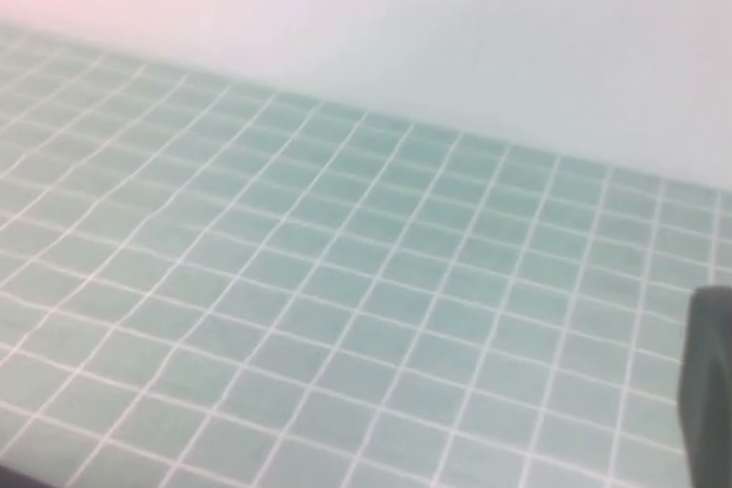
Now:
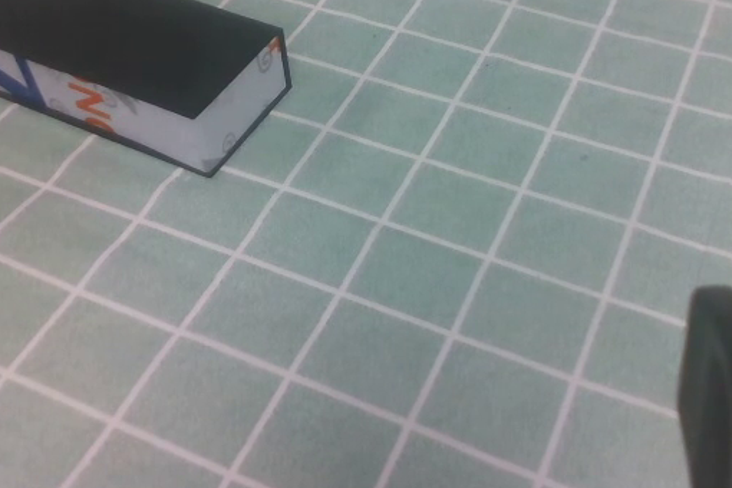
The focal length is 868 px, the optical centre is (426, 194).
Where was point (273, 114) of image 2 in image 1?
out of view
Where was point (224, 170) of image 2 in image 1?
out of view
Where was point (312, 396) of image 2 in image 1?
out of view
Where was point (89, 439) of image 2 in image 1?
out of view
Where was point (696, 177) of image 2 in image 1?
out of view
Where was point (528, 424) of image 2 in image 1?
out of view
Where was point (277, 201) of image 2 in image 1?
out of view
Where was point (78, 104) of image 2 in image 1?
out of view
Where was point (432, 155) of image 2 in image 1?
out of view
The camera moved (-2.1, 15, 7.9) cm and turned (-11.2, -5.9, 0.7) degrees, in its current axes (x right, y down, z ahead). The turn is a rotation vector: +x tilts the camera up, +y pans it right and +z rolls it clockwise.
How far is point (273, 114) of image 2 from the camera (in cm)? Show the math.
In image 1: out of view, so can't triangulate
Depth ≈ 43.5 cm
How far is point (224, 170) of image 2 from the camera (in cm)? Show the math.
In image 1: out of view, so can't triangulate
Depth ≈ 41.0 cm
